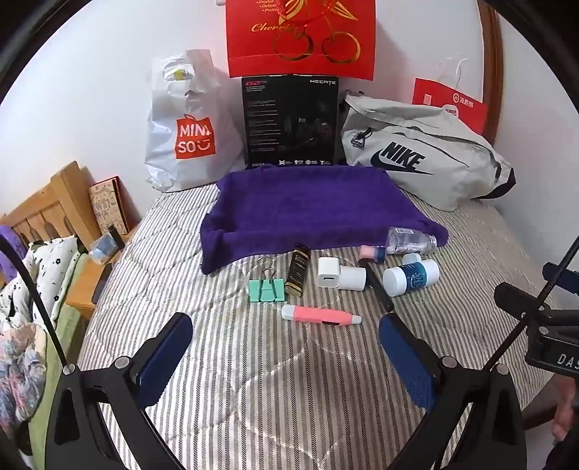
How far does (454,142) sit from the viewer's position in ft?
1.014

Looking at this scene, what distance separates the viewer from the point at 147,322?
235mm

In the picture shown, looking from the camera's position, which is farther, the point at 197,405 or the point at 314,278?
the point at 314,278

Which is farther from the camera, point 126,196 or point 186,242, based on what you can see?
point 126,196

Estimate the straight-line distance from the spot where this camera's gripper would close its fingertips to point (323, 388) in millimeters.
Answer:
115

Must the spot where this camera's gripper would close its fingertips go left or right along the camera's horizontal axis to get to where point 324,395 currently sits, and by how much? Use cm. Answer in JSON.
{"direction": "right", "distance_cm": 3.7}

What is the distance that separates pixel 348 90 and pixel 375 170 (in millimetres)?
226

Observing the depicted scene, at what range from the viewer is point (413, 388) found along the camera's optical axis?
64mm

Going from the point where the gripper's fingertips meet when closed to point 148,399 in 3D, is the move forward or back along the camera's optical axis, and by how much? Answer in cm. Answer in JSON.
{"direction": "back", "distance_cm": 7.4}

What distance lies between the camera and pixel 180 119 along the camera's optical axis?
1.140ft

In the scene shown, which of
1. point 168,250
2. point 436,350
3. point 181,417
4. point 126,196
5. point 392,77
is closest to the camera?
point 181,417

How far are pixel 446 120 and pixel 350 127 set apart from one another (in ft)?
0.760

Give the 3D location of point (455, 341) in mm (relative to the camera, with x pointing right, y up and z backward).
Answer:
(206, -109, -195)

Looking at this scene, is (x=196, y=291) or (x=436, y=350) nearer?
(x=436, y=350)

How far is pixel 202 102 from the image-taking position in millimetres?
315

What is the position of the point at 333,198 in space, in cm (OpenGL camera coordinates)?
(9.0, 10.0, -40.6)

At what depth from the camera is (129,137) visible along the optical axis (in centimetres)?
49.2

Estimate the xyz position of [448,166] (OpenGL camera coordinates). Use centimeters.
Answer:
(31.7, 16.6, -32.7)

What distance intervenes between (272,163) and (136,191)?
0.497 metres

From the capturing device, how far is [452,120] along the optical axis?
0.311m

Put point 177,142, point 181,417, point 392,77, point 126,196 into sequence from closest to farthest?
point 181,417 → point 177,142 → point 392,77 → point 126,196

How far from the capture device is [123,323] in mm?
231

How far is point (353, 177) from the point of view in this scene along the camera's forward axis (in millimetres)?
442

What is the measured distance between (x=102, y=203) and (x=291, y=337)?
0.799m

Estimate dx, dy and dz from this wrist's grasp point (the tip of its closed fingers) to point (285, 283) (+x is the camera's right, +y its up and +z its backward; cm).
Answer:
(-0.1, -0.3, -12.9)

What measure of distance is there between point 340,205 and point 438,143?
25.5 cm

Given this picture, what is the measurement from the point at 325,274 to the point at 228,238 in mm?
137
